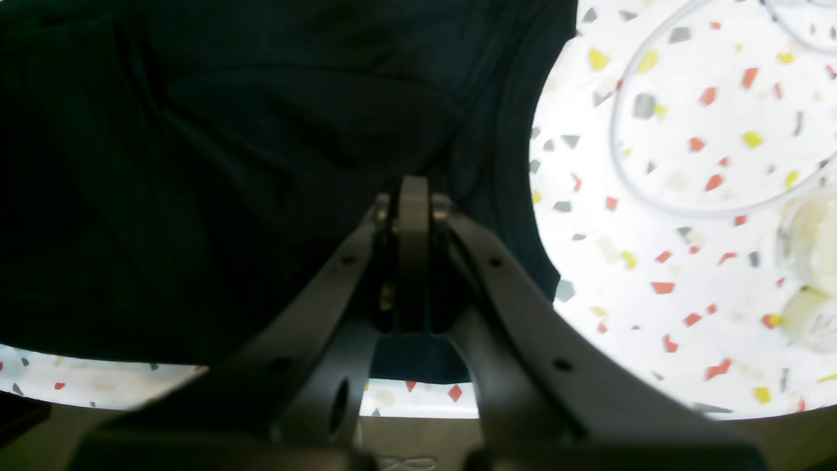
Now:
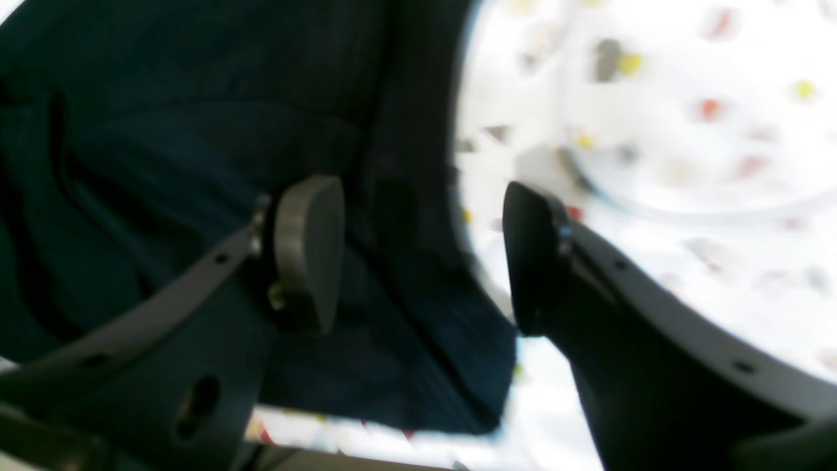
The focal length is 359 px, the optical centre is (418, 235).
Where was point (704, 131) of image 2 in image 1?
[693, 157]
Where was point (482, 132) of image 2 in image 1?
[561, 138]
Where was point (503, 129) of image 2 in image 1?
[575, 138]
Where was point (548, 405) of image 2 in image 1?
hidden
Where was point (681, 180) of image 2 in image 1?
[679, 186]
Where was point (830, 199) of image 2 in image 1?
[757, 207]
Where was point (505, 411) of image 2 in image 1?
hidden
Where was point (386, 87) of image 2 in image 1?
[500, 96]
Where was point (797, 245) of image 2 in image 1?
[741, 236]
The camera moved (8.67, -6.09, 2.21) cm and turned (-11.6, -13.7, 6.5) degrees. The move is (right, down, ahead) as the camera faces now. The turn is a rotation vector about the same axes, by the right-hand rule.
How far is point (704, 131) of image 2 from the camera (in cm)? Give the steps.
Match in image 1: (693, 157)
Lens distortion: small
Without the rotation = (693, 157) rotated by (11.6, 13.7, -6.5) degrees = (882, -9)
Disparity in x = 882 - 704 = 178 px
Pixels from centre = 882 - 418 = 464 px
Depth = (focal length * move right - pixels from centre * move ahead) / disparity = (359 * 8.67 - 464 * 2.21) / 178 = (3112.53 - 1025.44) / 178 = 2087.09 / 178 = 11.7 cm
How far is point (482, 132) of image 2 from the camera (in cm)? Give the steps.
Match in image 1: (561, 138)
Lens distortion: small
Without the rotation = (561, 138) rotated by (11.6, 13.7, -6.5) degrees = (673, 7)
Disparity in x = 673 - 482 = 191 px
Pixels from centre = 673 - 418 = 255 px
Depth = (focal length * move right - pixels from centre * move ahead) / disparity = (359 * 8.67 - 255 * 2.21) / 191 = (3112.53 - 563.55) / 191 = 2548.98 / 191 = 13.3 cm
